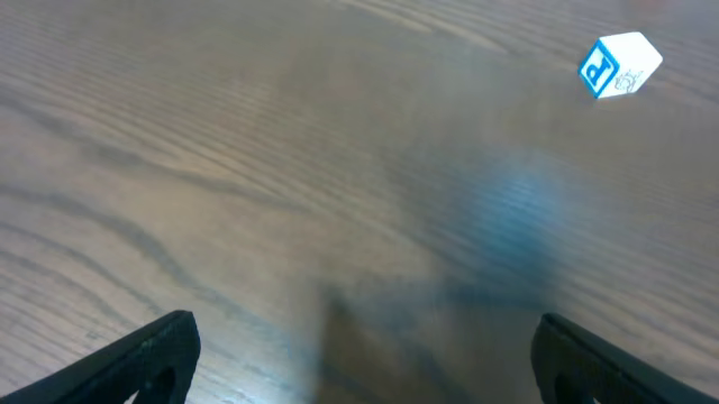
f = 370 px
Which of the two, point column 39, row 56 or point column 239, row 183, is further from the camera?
point column 39, row 56
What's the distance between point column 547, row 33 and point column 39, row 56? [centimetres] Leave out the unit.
39.3
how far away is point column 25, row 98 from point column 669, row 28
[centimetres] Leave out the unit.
49.0
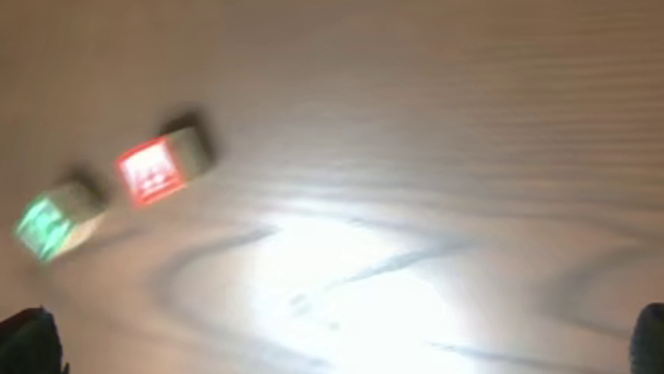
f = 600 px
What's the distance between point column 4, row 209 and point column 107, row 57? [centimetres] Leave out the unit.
13.7
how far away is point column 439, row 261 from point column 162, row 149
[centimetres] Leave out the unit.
16.0
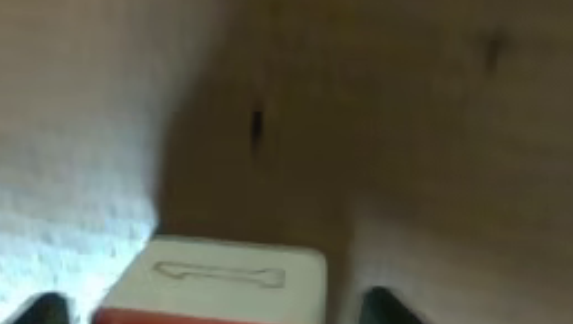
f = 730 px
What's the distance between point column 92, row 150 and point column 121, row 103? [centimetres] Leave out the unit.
0.9
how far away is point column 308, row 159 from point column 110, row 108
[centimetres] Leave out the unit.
3.3
